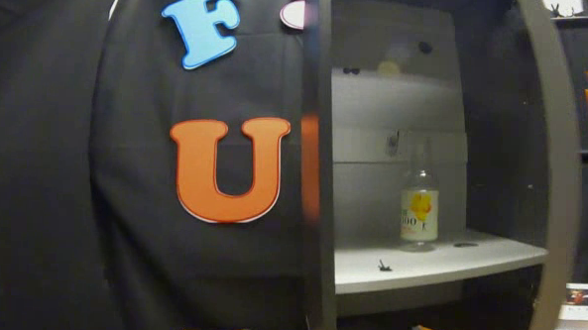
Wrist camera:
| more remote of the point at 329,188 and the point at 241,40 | the point at 241,40 |
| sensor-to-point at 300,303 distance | 743 mm |
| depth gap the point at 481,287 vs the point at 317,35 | 174 mm |
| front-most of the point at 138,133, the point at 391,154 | the point at 391,154 |
